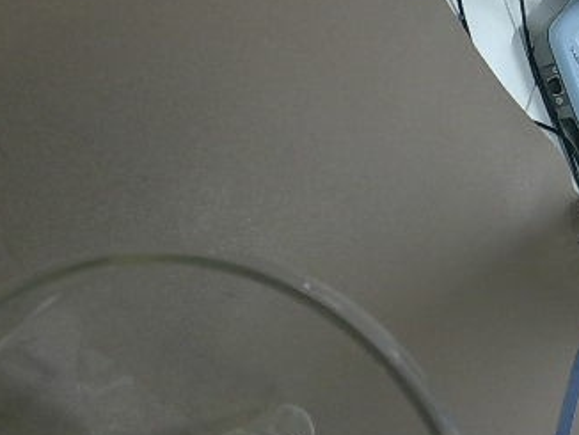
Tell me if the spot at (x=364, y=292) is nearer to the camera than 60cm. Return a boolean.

True

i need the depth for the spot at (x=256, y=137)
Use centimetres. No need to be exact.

26

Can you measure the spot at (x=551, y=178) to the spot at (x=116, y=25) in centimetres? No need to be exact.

24

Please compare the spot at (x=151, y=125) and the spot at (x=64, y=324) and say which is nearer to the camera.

spot at (x=64, y=324)

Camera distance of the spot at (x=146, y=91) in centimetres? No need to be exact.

24

